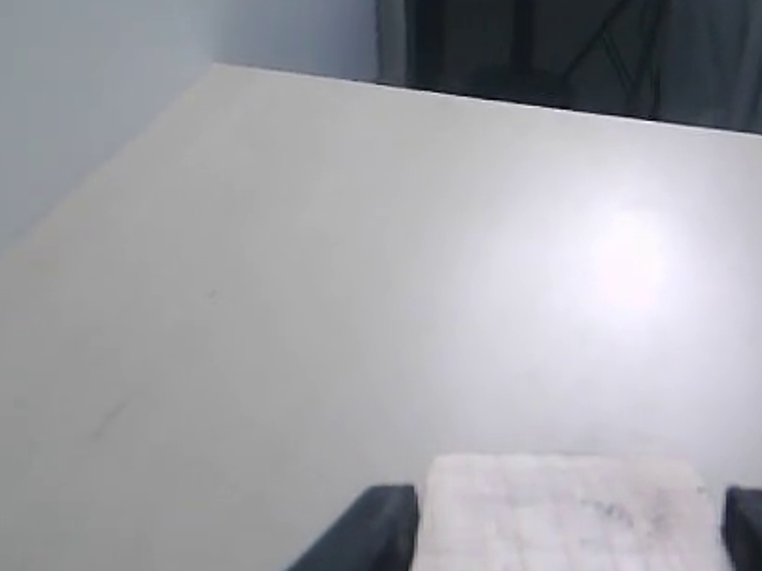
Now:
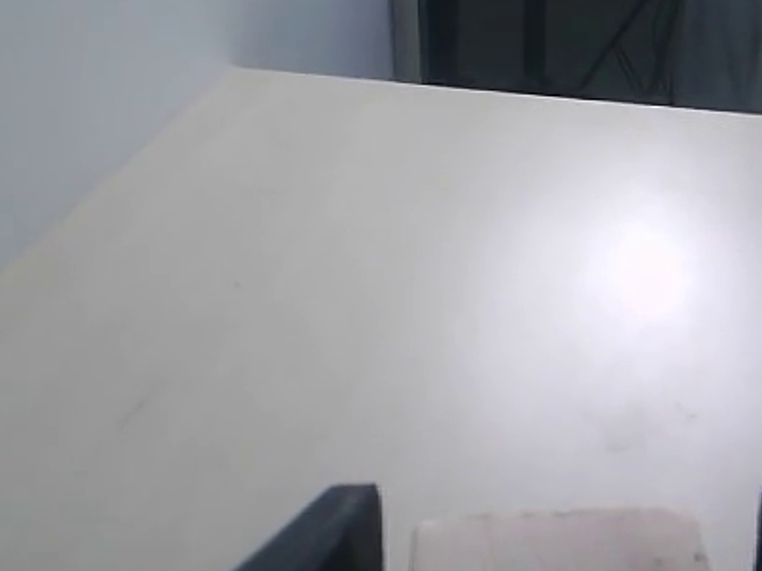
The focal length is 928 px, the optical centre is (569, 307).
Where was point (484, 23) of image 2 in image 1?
[474, 4]
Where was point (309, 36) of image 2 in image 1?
[297, 30]
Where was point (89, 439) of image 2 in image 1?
[78, 448]
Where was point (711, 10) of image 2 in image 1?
[700, 3]
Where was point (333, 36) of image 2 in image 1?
[322, 29]
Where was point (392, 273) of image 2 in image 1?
[374, 286]
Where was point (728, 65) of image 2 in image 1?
[715, 60]
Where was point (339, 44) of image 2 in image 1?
[327, 36]
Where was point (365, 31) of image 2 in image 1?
[354, 22]
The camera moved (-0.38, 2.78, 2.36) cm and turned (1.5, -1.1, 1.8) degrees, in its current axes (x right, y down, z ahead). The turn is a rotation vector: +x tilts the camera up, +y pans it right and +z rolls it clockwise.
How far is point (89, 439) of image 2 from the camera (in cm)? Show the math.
Same point in image 1: (78, 448)
Lens distortion: small
Without the rotation = (78, 448) rotated by (-1.5, 1.1, -1.8) degrees = (103, 486)
Parallax in y = 486 - 439 = 47 px
Pixels from centre = 486 - 307 = 179 px
Depth = (focal length * move down - pixels from centre * move ahead) / parallax = (928 * 2.78 - 179 * 2.36) / 47 = (2579.84 - 422.44) / 47 = 2157.4 / 47 = 45.9 cm
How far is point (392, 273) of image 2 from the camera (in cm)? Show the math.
Same point in image 1: (374, 286)
Lens distortion: small
Without the rotation = (374, 286) rotated by (-1.5, 1.1, -1.8) degrees = (392, 316)
Parallax in y = 316 - 273 = 43 px
Pixels from centre = 316 - 307 = 9 px
Depth = (focal length * move down - pixels from centre * move ahead) / parallax = (928 * 2.78 - 9 * 2.36) / 43 = (2579.84 - 21.24) / 43 = 2558.6 / 43 = 59.5 cm
